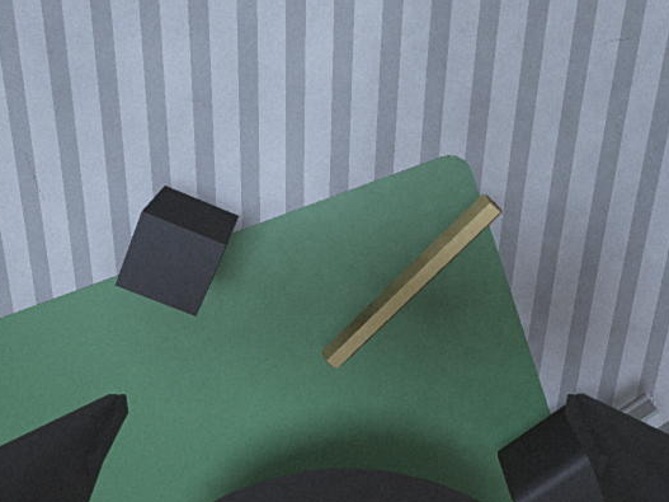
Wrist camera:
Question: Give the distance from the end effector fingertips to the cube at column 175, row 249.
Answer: 7.3 cm

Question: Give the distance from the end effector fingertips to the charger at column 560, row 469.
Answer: 10.6 cm

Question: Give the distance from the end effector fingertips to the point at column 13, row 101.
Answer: 14.3 cm

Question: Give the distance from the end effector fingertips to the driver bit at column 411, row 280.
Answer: 6.9 cm

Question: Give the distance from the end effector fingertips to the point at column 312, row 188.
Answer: 8.1 cm

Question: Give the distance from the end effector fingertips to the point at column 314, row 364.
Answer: 8.2 cm

